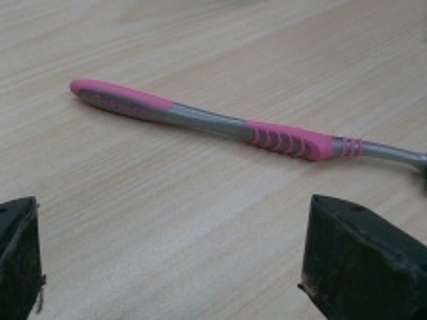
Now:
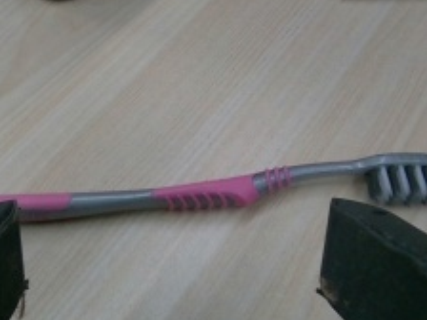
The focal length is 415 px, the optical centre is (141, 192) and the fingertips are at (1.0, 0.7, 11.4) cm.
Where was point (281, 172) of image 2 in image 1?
[356, 143]
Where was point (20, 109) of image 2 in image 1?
[136, 37]
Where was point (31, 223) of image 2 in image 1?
[128, 118]
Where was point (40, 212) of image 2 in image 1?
[142, 108]
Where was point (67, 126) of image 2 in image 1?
[175, 61]
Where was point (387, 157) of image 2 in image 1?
out of view
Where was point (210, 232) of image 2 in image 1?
[278, 173]
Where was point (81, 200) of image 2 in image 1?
[180, 110]
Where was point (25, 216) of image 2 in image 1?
[127, 108]
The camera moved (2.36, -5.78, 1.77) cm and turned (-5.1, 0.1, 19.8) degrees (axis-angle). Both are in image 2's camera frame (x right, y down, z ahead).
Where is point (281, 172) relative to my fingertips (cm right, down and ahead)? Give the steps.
In image 1: (356, 143)
Lens distortion: small
Corrected for the turn = (356, 143) rotated by (5.1, -0.1, -19.8) degrees = (324, 34)
Disparity in y = 34 − 172 = -138 px
Pixels from centre = 34 − 192 = -158 px
Depth = (focal length × move down − pixels from centre × move ahead) ÷ disparity = (415 × (-5.78) − (-158) × 1.77) ÷ (-138) = (-2398.7 − (-279.66)) ÷ (-138) = -2119.04 ÷ (-138) = 15.4 cm
Right of the camera = (x − centre x) × depth ÷ focal length = (281 − 141) × 15.4 ÷ 415 = 5.2 cm
Down from the camera = (y − centre y) × depth ÷ focal length = (172 − 192) × 15.4 ÷ 415 = -0.7 cm
Offset = (right, down, depth) − fingertips = (5.2, -0.7, 15.4) − (1.0, 0.7, 11.4) = (4.2, -1.4, 4.0) cm
Between the fingers? no
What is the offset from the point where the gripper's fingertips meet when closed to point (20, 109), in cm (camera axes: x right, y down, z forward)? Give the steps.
In image 1: (136, 37)
Lens distortion: small
Corrected for the turn = (136, 37) rotated by (5.1, -0.1, -19.8) degrees = (74, 6)
Disparity in y = 6 − 109 = -103 px
Pixels from centre = 6 − 192 = -186 px
Depth = (focal length × move down − pixels from centre × move ahead) ÷ disparity = (415 × (-5.78) − (-186) × 1.77) ÷ (-103) = (-2398.7 − (-329.22)) ÷ (-103) = -2069.48 ÷ (-103) = 20.1 cm
Right of the camera = (x − centre x) × depth ÷ focal length = (20 − 141) × 20.1 ÷ 415 = -5.9 cm
Down from the camera = (y − centre y) × depth ÷ focal length = (109 − 192) × 20.1 ÷ 415 = -4.0 cm
Offset = (right, down, depth) − fingertips = (-5.9, -4.0, 20.1) − (1.0, 0.7, 11.4) = (-6.9, -4.7, 8.7) cm
Between the fingers? no
